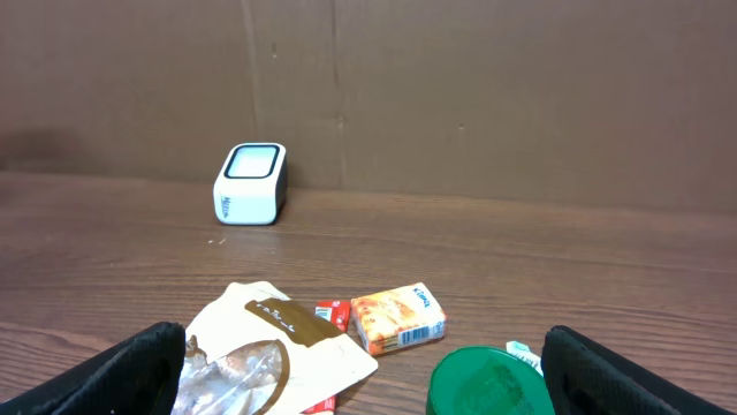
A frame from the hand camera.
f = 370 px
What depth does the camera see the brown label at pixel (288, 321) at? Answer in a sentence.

The brown label at pixel (288, 321) sits 31.9 cm from the camera.

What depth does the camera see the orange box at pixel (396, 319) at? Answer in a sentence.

The orange box at pixel (396, 319) sits 32.5 cm from the camera.

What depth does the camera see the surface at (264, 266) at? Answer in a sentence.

The surface at (264, 266) sits 44.8 cm from the camera.

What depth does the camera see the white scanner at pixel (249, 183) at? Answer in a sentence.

The white scanner at pixel (249, 183) sits 52.4 cm from the camera.

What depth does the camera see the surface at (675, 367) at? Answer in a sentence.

The surface at (675, 367) sits 30.4 cm from the camera.

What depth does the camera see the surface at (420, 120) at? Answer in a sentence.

The surface at (420, 120) sits 57.9 cm from the camera.

